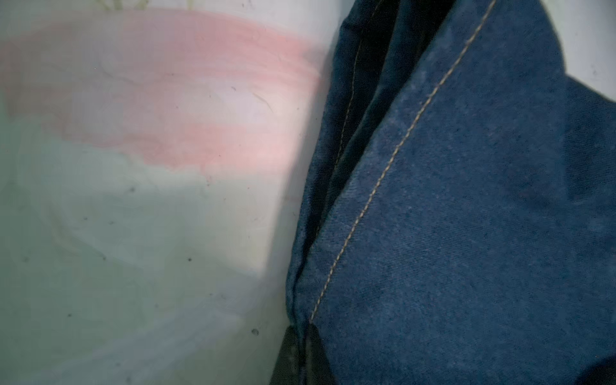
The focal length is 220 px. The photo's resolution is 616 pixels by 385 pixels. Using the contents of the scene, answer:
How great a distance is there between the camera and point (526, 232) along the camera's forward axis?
0.327 ft

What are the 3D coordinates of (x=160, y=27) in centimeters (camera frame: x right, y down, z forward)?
(-6.5, -8.0, 10.1)

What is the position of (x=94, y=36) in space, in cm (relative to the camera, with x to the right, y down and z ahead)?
(-9.0, -7.2, 9.5)

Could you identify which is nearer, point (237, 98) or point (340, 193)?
point (340, 193)

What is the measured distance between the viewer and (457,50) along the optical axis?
74 millimetres

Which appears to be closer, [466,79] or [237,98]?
[466,79]

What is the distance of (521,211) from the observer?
0.322 ft

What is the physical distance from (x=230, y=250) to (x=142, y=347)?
0.048m

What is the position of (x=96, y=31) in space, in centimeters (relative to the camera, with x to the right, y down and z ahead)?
(-8.9, -7.3, 9.5)

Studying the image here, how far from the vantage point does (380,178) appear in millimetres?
84

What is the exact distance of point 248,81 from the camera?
108 mm

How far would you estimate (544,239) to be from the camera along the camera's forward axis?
0.102 metres

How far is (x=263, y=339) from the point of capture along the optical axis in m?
0.098

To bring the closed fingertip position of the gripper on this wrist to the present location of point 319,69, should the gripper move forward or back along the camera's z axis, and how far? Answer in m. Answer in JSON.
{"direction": "forward", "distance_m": 0.024}

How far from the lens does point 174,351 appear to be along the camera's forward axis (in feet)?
0.294

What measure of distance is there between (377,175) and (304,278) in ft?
0.155

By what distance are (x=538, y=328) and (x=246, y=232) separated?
145 millimetres

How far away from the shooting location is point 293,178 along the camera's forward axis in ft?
0.354

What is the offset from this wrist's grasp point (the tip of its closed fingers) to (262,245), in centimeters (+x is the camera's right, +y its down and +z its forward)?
(-1.7, -3.5, 0.8)

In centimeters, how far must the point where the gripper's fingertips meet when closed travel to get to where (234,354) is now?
2.9

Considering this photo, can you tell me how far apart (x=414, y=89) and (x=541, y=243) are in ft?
0.311

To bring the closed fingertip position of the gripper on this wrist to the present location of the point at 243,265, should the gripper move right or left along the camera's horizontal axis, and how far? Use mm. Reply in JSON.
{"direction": "left", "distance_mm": 25}

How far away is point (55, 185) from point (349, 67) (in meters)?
0.138

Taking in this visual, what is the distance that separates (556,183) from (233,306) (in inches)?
6.14
